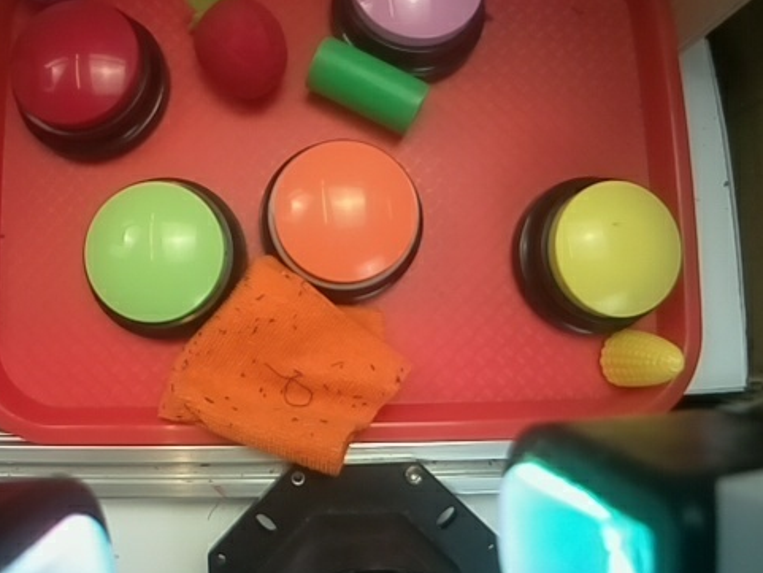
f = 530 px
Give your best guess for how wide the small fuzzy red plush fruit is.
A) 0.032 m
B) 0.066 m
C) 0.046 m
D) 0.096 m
C)
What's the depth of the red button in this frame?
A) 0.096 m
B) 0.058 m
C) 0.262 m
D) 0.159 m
C)
